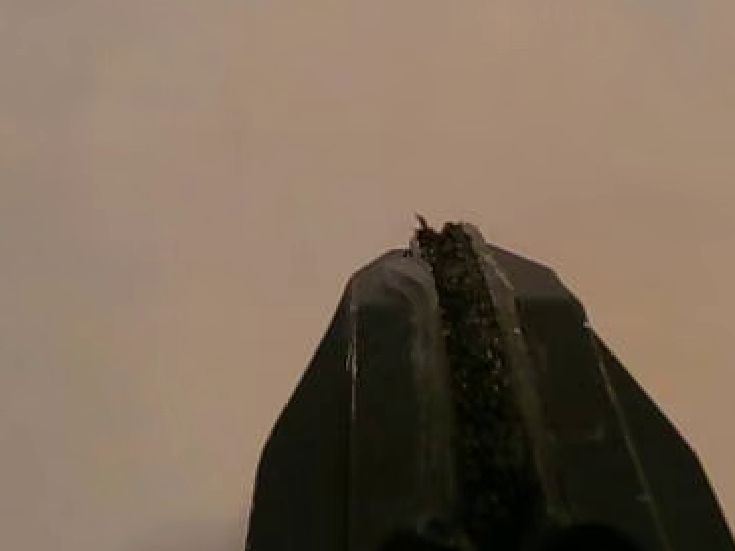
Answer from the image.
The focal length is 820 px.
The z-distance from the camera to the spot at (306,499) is 6 cm.
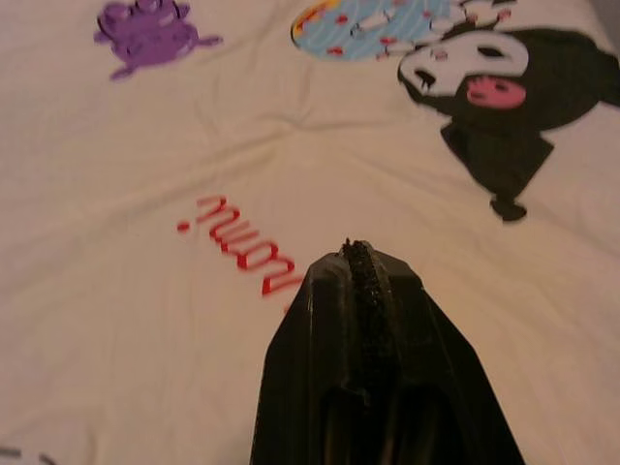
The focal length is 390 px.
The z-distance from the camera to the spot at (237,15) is 36 cm.
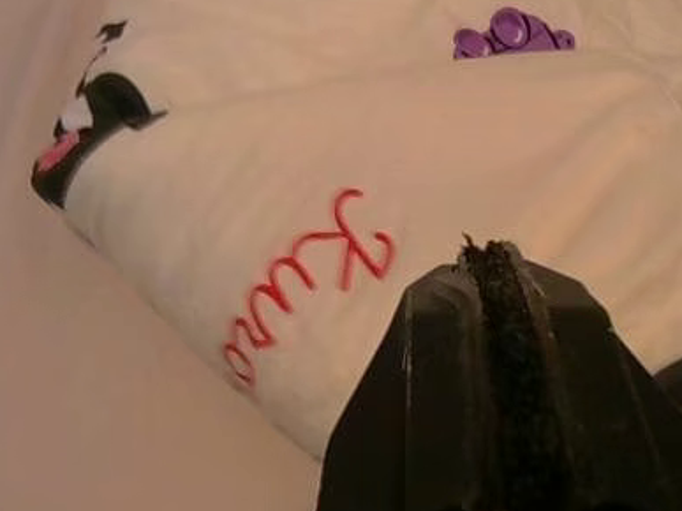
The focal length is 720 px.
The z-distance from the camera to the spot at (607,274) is 27 cm.
